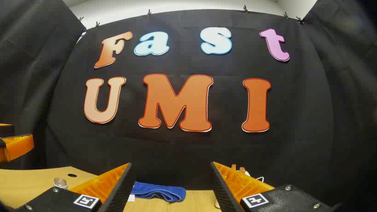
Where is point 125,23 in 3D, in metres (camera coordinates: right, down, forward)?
(-0.495, -0.766, 0.952)

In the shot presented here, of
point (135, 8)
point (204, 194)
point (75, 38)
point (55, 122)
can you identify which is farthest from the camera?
point (135, 8)

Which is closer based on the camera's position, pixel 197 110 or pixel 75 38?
pixel 197 110

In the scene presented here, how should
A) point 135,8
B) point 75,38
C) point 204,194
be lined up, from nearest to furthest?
point 204,194 → point 75,38 → point 135,8

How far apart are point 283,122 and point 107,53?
3.962 ft

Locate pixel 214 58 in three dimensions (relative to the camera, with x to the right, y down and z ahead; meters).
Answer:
(0.153, -0.304, 0.789)

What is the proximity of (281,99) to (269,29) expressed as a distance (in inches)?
25.19

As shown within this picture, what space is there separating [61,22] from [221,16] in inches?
58.49

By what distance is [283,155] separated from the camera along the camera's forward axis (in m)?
0.60

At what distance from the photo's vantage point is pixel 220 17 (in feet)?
2.98

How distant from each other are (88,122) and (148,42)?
704mm

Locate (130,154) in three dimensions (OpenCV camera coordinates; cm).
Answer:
(-29.5, 29.3, 68.7)

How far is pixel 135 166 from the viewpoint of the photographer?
0.68 m

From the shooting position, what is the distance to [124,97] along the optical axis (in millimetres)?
756

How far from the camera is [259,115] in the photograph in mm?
663

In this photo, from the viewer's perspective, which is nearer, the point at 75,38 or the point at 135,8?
the point at 75,38

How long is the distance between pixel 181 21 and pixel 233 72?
1.984ft

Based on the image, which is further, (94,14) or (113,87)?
(94,14)

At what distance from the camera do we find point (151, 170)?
0.67 metres

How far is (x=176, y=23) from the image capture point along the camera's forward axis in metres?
0.91

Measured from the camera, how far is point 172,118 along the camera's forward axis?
719 millimetres

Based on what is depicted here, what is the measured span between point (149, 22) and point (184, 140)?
3.240ft

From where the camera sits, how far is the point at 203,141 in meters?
0.68
